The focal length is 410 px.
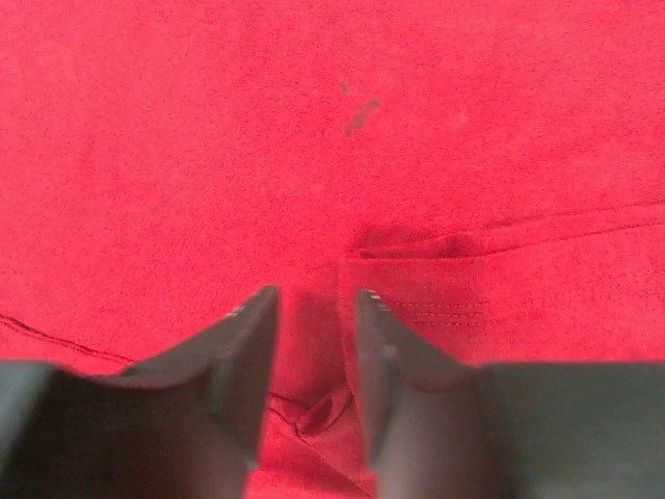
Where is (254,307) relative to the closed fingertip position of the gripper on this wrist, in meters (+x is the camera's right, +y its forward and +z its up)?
(-0.018, -0.024, 0.001)

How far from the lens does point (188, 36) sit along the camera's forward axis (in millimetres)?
168

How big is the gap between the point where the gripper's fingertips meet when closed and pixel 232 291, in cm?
5.2

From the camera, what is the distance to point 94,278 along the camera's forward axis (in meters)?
0.196

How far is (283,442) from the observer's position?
0.633 ft

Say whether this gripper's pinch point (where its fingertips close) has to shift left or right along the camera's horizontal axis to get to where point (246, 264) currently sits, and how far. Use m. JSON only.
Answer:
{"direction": "left", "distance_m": 0.032}

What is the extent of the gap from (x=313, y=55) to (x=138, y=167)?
0.300 feet

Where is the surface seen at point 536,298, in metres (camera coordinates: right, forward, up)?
(0.080, 0.160, -0.017)

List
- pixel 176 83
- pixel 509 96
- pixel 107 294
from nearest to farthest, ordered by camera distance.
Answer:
pixel 509 96 < pixel 176 83 < pixel 107 294

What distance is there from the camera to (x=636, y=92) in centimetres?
14.3

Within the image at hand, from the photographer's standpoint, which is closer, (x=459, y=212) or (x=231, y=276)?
(x=459, y=212)

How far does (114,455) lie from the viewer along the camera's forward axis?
0.046m

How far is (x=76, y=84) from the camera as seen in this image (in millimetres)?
181

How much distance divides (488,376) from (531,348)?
148 mm

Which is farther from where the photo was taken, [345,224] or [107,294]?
[107,294]

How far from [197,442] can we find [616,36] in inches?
7.02

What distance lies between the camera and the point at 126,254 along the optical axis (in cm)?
19.1

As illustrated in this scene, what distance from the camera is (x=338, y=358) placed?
181 millimetres

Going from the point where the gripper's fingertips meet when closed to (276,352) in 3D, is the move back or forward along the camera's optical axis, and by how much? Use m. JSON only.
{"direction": "forward", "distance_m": 0.036}

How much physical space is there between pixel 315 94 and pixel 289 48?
0.021m

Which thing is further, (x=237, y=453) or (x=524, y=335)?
(x=524, y=335)

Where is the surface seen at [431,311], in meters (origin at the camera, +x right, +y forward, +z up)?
(0.041, 0.167, -0.023)

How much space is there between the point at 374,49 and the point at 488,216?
0.257 ft

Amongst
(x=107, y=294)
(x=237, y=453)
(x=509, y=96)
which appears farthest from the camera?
(x=107, y=294)

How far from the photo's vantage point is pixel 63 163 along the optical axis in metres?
0.188

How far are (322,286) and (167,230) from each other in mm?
75

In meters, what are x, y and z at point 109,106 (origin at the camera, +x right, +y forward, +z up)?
(-0.099, 0.179, 0.066)
